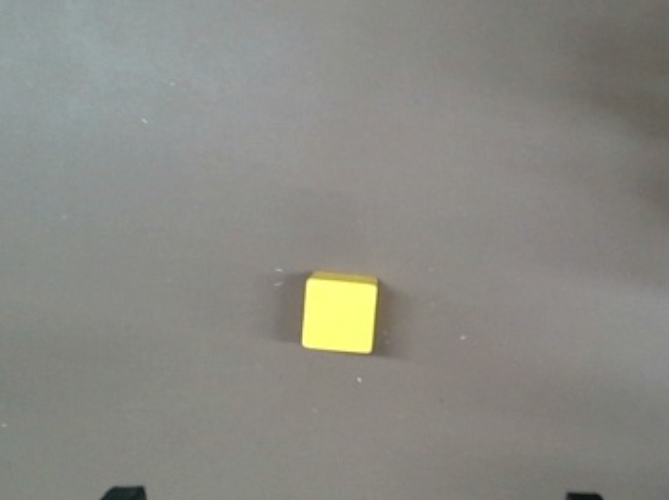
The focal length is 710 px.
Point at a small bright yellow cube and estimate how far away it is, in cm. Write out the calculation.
Pixel: (338, 299)
Edges: (336, 351), (343, 274)
Size in pixels = sqrt((343 - 336)**2 + (351 - 274)**2) = 77 px
True size ~ 5.4 cm
Depth = focal length * true size / size in pixels = 710 * 5.4 / 77 = 49.8 cm
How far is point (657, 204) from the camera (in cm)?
54.9
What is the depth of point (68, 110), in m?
0.528
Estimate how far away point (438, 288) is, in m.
0.549
